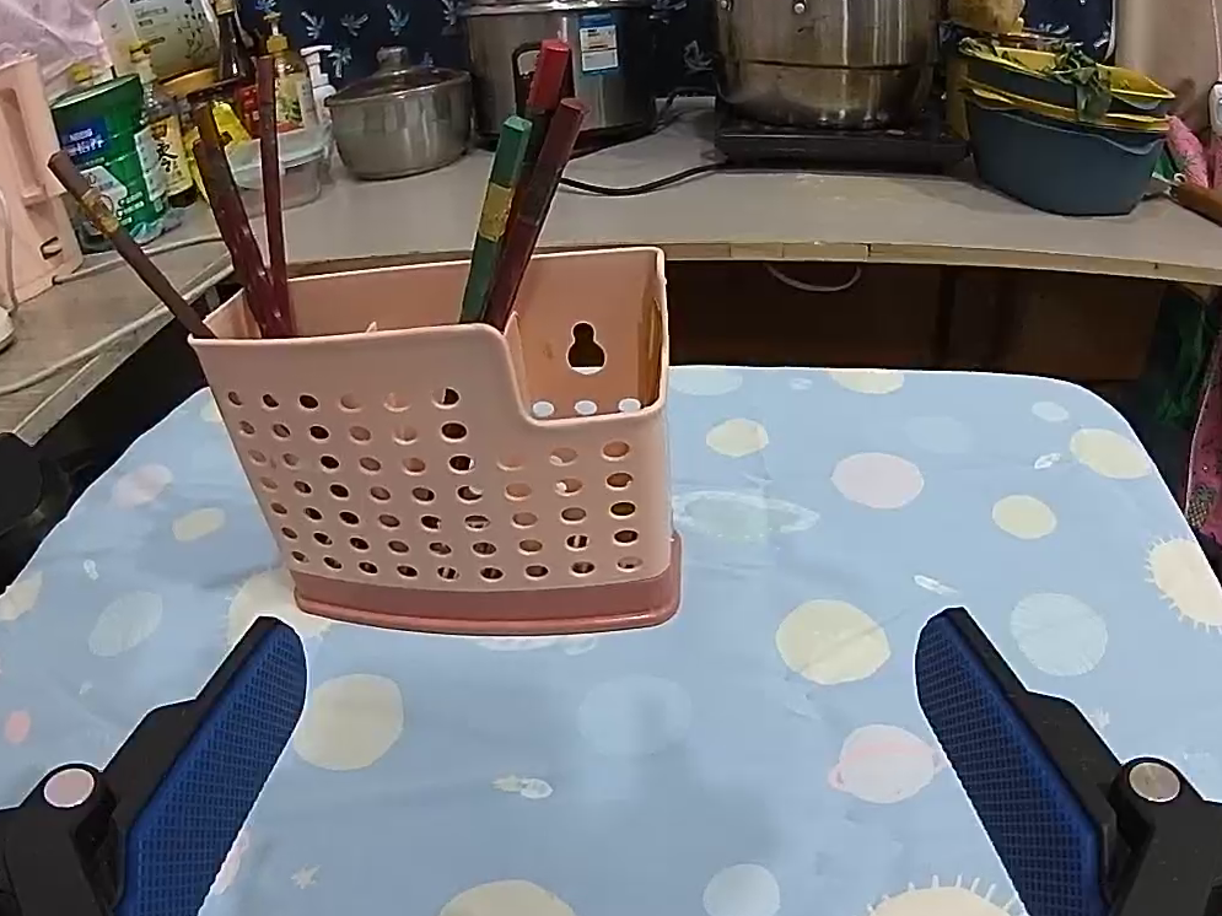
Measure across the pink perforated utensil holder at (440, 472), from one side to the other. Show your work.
Actual size ≈ 16.1 cm
Opposite edges: (425, 264), (449, 631)
Size in the image = √((449 - 425)² + (631 - 264)²) = 368 px
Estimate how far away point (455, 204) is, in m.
0.761
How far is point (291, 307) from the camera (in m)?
0.305
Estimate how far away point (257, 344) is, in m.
0.259
